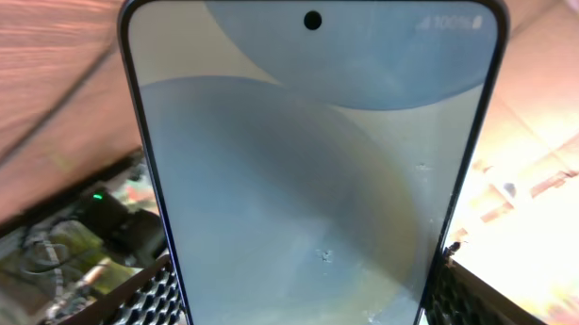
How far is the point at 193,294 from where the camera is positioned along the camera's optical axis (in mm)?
94

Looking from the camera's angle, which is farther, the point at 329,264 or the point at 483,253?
the point at 483,253

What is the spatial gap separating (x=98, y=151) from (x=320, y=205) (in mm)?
489

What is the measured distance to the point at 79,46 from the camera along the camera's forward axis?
0.275 m

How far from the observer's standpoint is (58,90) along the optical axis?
295mm

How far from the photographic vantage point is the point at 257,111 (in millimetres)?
69

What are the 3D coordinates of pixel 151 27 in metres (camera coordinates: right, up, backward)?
(-0.028, 0.027, -0.062)

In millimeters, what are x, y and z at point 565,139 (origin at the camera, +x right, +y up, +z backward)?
(719, 59, -784)

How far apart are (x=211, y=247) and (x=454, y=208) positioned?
65mm

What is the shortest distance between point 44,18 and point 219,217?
249 millimetres

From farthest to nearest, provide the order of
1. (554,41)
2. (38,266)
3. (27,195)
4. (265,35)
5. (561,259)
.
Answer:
(561,259)
(554,41)
(38,266)
(27,195)
(265,35)

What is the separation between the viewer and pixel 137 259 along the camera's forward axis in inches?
17.90

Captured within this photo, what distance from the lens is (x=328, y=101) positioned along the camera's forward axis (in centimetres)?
6.7

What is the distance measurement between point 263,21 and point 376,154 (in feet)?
0.126

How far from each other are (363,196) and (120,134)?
0.506 m

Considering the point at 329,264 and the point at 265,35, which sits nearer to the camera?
the point at 265,35

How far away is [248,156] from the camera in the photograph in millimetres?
74

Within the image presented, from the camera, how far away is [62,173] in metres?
0.425

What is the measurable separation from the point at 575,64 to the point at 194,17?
0.975m

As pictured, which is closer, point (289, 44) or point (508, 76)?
point (289, 44)

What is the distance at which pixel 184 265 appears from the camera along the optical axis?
0.289 feet

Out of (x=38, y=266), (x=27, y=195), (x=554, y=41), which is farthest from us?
(x=554, y=41)

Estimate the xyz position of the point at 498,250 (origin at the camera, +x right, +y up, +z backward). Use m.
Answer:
(0.663, -0.278, -0.957)
